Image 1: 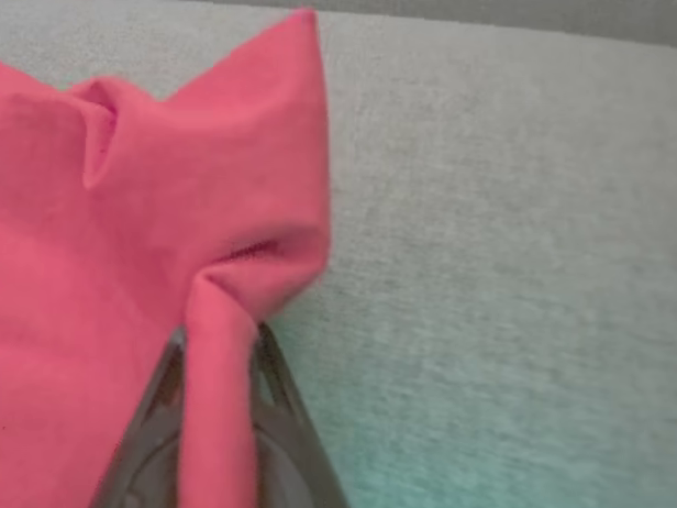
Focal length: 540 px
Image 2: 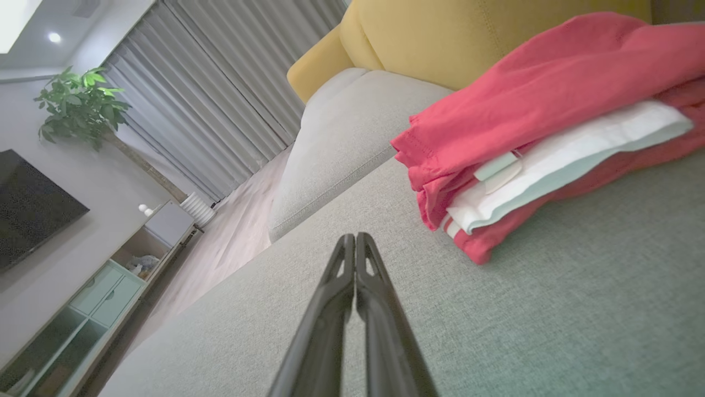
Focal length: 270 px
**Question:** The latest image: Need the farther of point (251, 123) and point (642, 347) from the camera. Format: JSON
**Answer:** {"result": "point (251, 123)"}

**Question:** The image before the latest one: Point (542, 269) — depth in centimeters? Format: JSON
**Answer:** {"result_cm": 14.2}

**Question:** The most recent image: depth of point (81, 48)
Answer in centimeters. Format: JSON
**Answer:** {"result_cm": 285.4}

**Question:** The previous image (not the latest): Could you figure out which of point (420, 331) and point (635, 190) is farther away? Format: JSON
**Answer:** {"result": "point (635, 190)"}

